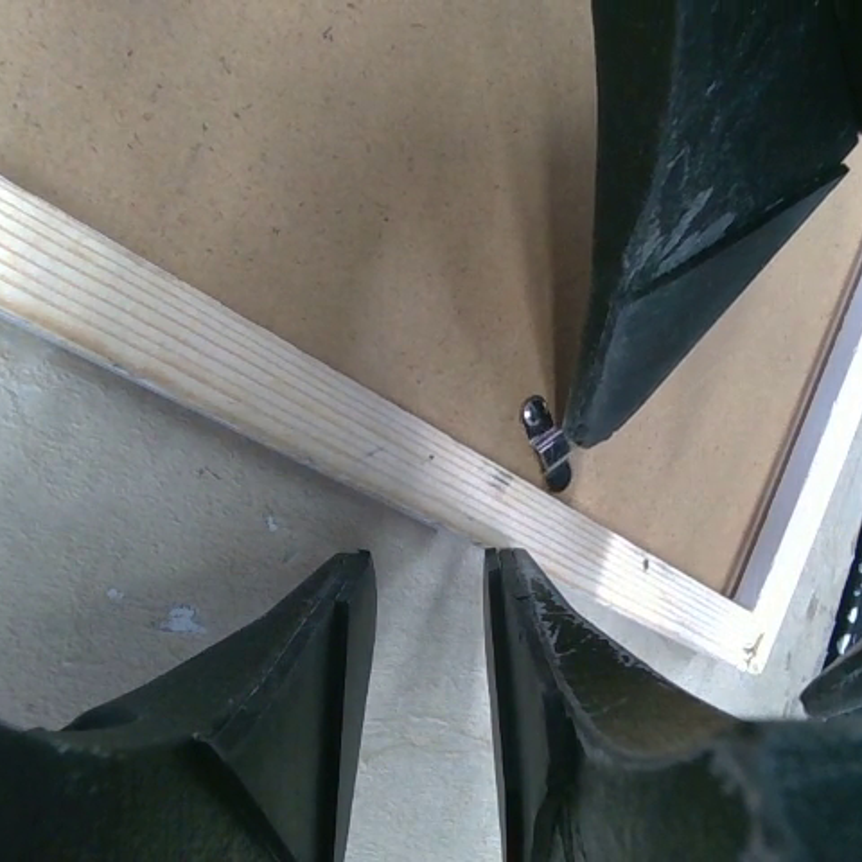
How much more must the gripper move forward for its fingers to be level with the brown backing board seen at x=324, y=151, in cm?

4.0 centimeters

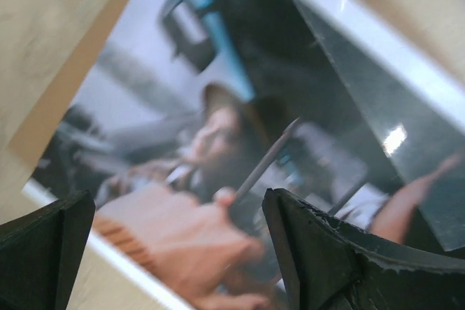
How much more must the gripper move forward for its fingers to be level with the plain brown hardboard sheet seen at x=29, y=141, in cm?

11.1 centimeters

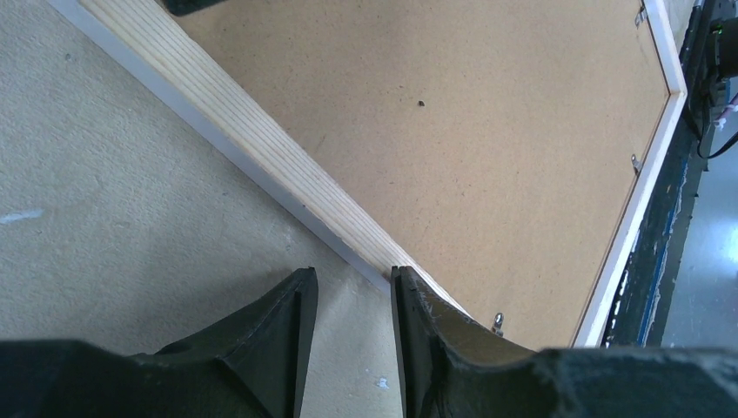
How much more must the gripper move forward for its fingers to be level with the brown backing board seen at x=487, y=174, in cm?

6.9 centimeters

